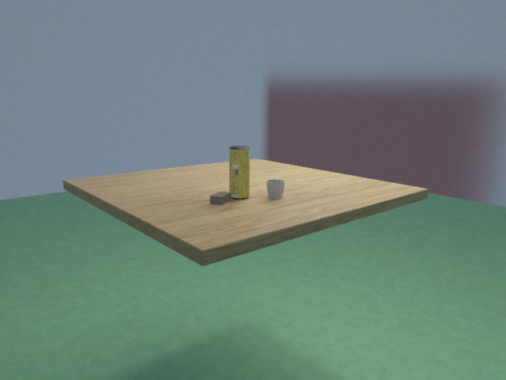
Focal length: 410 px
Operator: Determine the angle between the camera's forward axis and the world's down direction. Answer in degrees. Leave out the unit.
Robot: 77
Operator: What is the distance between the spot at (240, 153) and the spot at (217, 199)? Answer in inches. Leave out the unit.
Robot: 5
